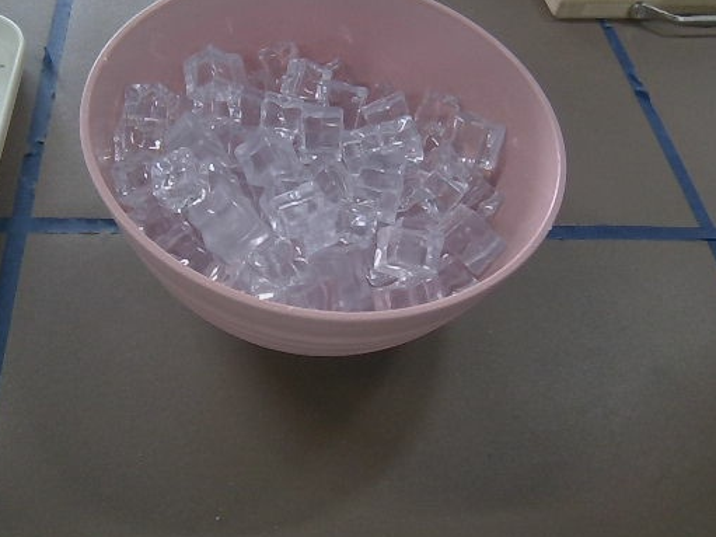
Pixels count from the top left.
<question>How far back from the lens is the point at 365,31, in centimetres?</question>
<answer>About 35 cm.</answer>
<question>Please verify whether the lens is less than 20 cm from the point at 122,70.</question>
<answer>No.</answer>
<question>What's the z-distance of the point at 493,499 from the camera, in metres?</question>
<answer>About 0.29 m.</answer>
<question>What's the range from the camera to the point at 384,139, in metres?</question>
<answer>About 0.32 m.</answer>
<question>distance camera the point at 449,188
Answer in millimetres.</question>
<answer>About 309 mm.</answer>
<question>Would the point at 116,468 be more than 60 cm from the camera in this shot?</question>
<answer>No.</answer>
